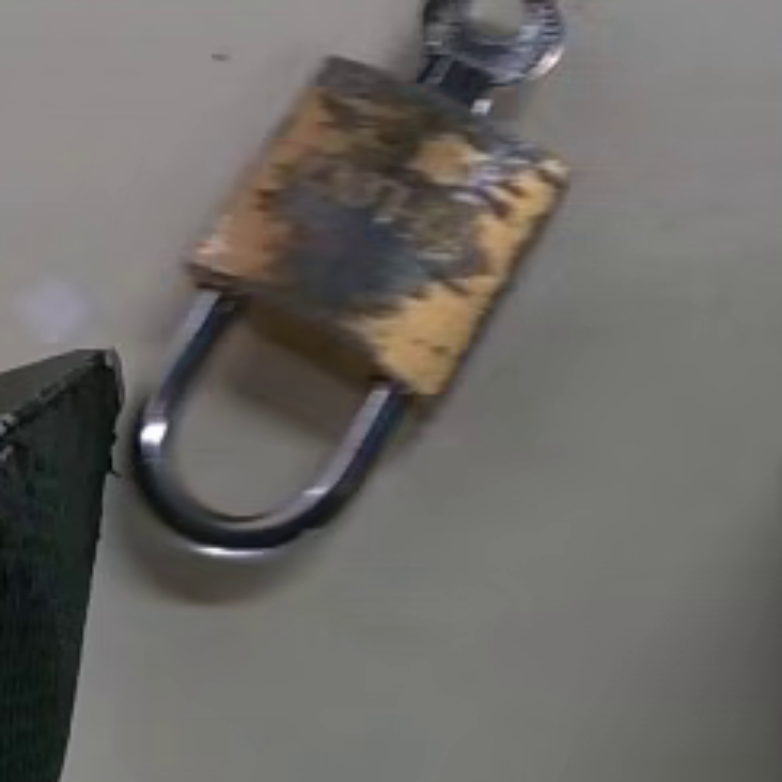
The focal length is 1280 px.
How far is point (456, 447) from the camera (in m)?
0.107
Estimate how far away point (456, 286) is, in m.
0.103
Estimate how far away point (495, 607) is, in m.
0.103
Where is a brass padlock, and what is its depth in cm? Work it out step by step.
Position in the image: (382, 219)
Edge pixels: (241, 179), (471, 337)
Size in pixels = √((471 - 241)² + (337 - 179)²) = 279 px
Actual size ≈ 2.3 cm
Distance = focal length · actual size / size in pixels = 1280 · 2.3 / 279 = 10.6 cm
